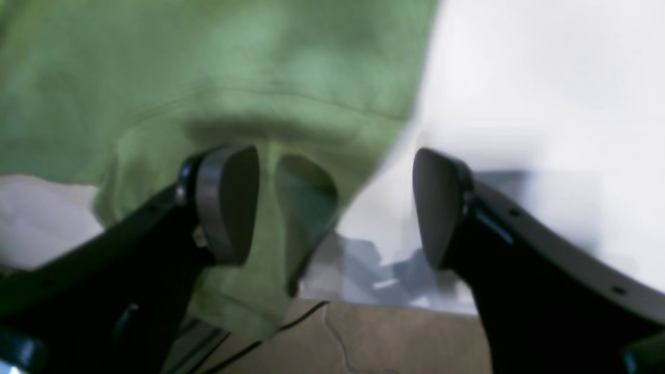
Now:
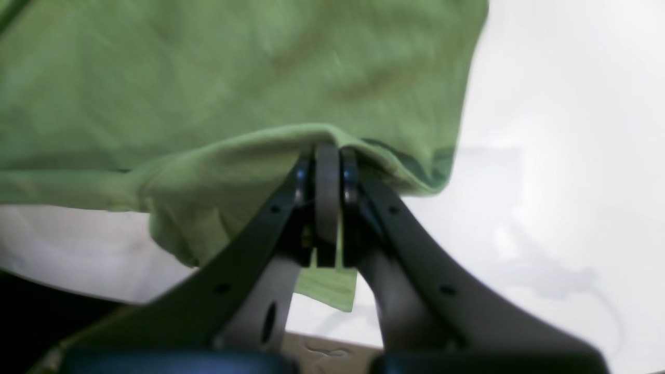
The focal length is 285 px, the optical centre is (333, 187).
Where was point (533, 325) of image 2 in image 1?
on the gripper
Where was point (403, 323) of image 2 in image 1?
on the gripper
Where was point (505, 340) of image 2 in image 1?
on the gripper
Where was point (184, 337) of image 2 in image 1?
on the gripper
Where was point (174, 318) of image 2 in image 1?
on the gripper
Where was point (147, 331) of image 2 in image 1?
on the gripper
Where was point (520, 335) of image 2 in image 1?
on the gripper
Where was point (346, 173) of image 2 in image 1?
on the gripper
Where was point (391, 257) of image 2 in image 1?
on the gripper
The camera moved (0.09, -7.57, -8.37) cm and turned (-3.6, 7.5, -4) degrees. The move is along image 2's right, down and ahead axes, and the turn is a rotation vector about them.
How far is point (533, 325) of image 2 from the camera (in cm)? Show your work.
In image 1: it moves with the camera, so can't triangulate
Depth ≈ 5.0 cm
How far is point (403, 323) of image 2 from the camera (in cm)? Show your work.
In image 1: it moves with the camera, so can't triangulate
Depth ≈ 6.7 cm
